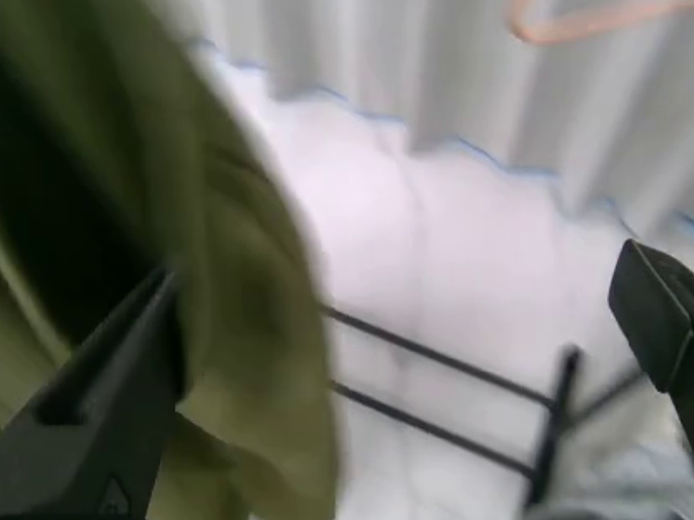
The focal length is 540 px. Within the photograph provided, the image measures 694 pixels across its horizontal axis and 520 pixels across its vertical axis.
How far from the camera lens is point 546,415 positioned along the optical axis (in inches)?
39.70

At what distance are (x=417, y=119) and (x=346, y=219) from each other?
295mm

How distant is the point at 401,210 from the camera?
4.213 feet

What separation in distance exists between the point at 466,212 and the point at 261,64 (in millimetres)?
718

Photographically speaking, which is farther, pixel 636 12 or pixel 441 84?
pixel 441 84

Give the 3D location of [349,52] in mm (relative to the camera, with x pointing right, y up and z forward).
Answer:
(7, 511, 1343)

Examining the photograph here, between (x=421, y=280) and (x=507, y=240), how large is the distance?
0.742ft

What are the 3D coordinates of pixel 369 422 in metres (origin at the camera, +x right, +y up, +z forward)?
(0.044, -0.309, 1.029)

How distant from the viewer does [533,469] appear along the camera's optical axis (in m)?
0.963

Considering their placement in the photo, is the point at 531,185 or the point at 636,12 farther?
the point at 531,185

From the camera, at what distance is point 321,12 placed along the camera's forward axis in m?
1.296

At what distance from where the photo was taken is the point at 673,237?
3.872 feet

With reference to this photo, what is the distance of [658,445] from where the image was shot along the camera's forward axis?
0.559 m

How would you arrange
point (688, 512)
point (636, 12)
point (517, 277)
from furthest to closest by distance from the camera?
point (517, 277) > point (636, 12) > point (688, 512)

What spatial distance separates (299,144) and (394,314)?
0.541 metres

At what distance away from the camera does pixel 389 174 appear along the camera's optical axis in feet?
4.405

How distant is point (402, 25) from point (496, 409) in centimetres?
83.6

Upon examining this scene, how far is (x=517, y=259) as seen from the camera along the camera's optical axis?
119.4cm

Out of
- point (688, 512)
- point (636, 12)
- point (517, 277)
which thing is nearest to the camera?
point (688, 512)

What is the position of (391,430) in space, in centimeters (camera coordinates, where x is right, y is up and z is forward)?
(8.4, -32.3, 101.9)

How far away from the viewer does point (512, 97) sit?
3.867 ft

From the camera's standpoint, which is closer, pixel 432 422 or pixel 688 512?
pixel 688 512

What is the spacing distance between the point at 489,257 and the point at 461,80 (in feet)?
1.305
